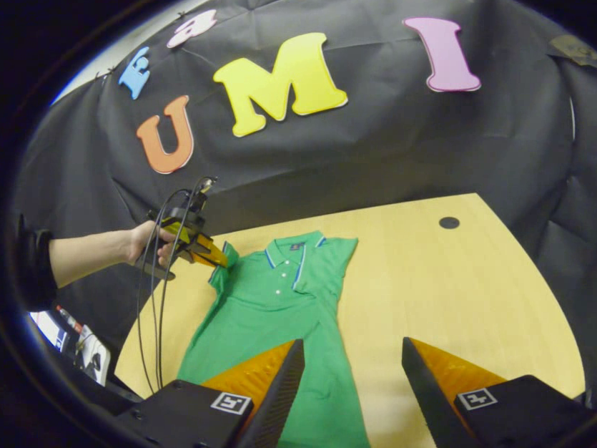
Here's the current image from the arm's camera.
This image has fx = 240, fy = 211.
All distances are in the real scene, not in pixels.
How far is the point at (387, 391) away from the point at (392, 343)? Answer: About 8.9 centimetres
Quick one: depth of the point at (457, 338)? Answer: About 23.3 centimetres
Can you tell if the point at (387, 391) is closer to the camera than the point at (240, 245)? (yes/no) Answer: Yes
Does the point at (374, 341) sit beyond the 70 centimetres mark from the camera? (yes/no) Answer: No
how about the point at (467, 287), is it farther than 19 centimetres from the camera
(yes/no) Answer: Yes
